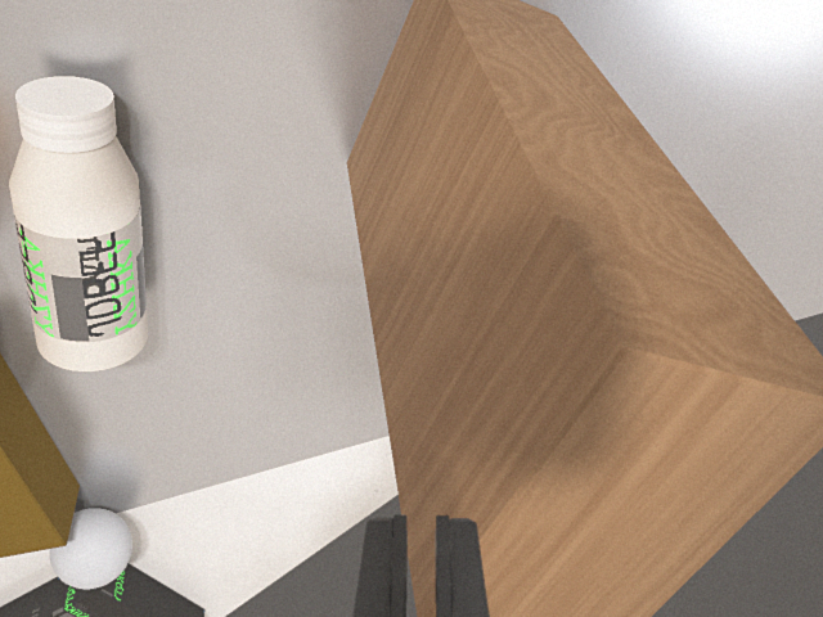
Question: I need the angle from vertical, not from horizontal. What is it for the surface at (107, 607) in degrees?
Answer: about 90 degrees

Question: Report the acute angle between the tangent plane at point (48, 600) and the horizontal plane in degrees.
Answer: about 90 degrees

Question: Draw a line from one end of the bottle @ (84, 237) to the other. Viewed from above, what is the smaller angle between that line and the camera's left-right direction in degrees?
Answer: about 81 degrees

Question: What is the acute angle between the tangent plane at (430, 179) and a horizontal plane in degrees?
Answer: about 90 degrees

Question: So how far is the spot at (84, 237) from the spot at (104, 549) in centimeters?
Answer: about 19.4 cm

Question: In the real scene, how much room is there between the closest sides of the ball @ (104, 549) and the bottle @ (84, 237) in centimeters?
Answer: about 12.5 cm

